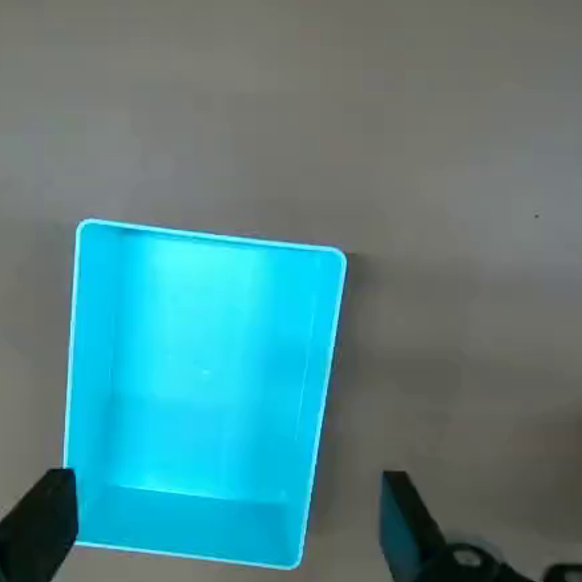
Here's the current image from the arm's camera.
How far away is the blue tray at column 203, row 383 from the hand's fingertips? Distance from the claw tips to the blue tray at column 203, row 383 is estimated at 0.427 m.
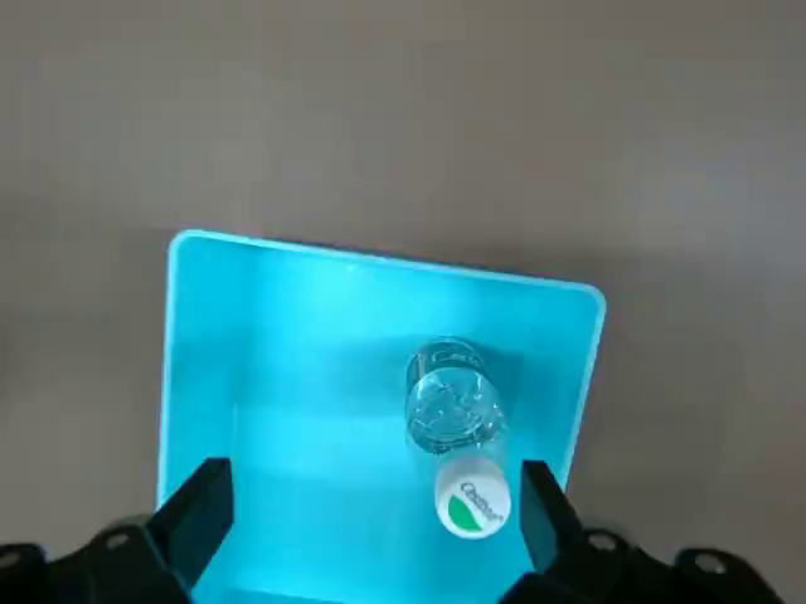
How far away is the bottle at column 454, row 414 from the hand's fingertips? Distance from the claw tips to the bottle at column 454, row 414 is estimated at 0.124 m.
